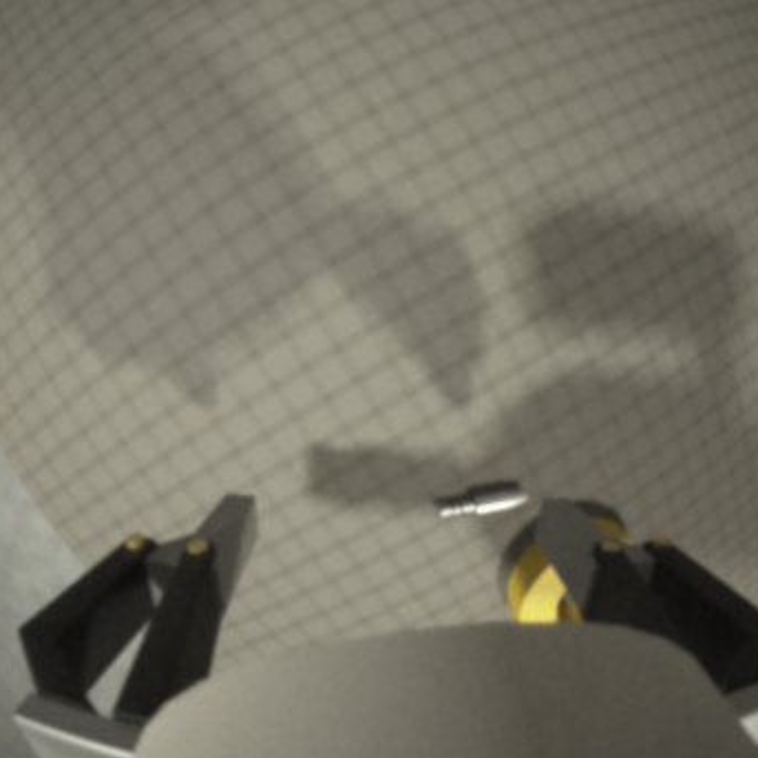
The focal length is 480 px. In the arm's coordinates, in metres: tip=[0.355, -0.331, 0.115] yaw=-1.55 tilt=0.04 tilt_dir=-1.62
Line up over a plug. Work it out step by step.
Plug: at (489, 502)
Where the gripper would land: (387, 458)
Offset right in the image ≈ 0.040 m
Offset up in the image ≈ -0.016 m
Image right, in the arm's axes = (cos(yaw), sin(yaw)) = (cos(-1.55), sin(-1.55)) = (0.021, -1.000)
Image up, in the arm's axes = (-sin(yaw), cos(yaw)) = (1.000, 0.021)
Move = offset right × image right + offset up × image up = 0.040 × (0.021, -1.000) + (-0.016) × (1.000, 0.021) = (-0.015, -0.040) m
Target = tip + move = (0.355, -0.331) + (-0.015, -0.040) = (0.340, -0.371) m
Distance to move = √((-0.015)² + (-0.040)²) = 0.043 m
Lined up to begin with (within 0.02 m)? 0.043 ≥ 0.02, so no
